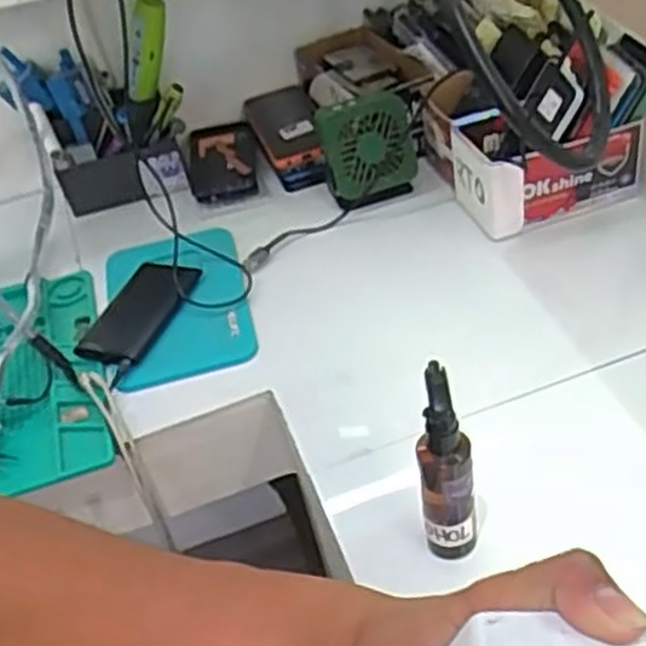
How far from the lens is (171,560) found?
36.9 centimetres

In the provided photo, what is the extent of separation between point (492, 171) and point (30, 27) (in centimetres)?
51.9

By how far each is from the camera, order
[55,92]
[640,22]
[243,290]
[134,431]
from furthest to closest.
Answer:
[55,92], [243,290], [134,431], [640,22]

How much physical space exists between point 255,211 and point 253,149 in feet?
0.323

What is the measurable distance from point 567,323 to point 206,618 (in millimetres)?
578

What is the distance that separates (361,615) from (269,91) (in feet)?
2.957

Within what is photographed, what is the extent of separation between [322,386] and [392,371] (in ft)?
0.217

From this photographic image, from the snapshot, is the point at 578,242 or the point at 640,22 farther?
the point at 578,242

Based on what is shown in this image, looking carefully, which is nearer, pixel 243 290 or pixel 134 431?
pixel 134 431

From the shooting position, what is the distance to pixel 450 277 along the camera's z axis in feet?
2.874

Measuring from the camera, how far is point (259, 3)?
95.9cm

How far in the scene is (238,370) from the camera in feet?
2.673

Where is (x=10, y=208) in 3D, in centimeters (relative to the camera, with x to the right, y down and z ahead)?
(-37.1, -13.2, 111.7)

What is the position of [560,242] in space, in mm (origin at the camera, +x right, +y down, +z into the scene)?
(251, -85, 893)

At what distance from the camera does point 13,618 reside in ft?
1.146

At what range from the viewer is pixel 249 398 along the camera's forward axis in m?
0.804

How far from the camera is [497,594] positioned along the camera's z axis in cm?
28.9

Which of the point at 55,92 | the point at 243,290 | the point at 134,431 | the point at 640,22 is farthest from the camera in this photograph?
the point at 55,92

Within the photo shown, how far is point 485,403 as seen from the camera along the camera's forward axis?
0.741 meters

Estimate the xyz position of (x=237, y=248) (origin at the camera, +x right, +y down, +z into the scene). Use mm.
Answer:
(-88, -77, 954)

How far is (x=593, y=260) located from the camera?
86.2 centimetres

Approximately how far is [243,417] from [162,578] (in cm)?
45.7

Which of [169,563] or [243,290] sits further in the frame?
[243,290]
